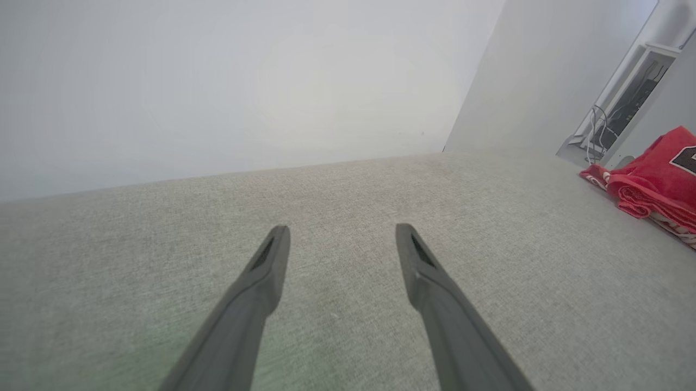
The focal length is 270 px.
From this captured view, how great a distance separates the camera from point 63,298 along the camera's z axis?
14.3 centimetres

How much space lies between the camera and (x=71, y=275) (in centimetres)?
15.5

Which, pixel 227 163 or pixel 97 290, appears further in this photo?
pixel 227 163

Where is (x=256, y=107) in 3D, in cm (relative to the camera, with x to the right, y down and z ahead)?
(-12.7, -11.6, 38.0)

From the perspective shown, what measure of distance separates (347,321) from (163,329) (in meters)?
0.099

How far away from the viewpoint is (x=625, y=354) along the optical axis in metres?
0.149

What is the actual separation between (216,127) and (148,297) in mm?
270

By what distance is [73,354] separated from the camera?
122 millimetres

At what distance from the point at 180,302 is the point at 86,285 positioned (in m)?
0.060

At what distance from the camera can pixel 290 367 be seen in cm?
13.1

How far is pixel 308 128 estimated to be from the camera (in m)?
0.445

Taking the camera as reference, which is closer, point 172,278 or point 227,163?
point 172,278

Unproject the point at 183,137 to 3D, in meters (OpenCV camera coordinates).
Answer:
(-0.216, -0.067, 0.351)

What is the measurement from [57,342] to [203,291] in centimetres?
7.1

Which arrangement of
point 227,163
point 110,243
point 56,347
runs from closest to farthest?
point 56,347, point 110,243, point 227,163

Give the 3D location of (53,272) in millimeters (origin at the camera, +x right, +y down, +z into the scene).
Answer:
(-180, 53, 154)

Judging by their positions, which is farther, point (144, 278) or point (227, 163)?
point (227, 163)

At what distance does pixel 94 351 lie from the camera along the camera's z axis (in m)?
0.125

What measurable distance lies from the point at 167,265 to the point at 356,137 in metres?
0.394

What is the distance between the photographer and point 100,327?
0.441 ft

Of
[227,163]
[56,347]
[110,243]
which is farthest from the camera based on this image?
[227,163]

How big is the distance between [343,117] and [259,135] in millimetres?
149

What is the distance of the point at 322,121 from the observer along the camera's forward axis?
451 millimetres
